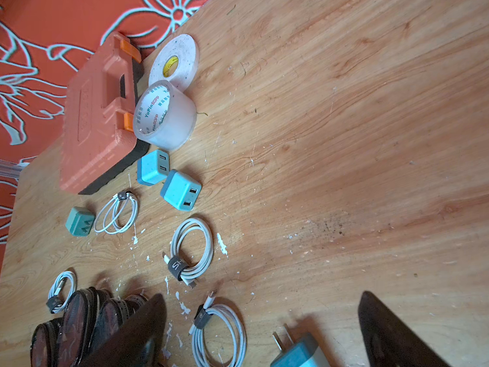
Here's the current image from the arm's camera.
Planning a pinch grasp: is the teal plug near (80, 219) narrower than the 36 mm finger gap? No
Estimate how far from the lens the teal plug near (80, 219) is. Approximately 409 mm
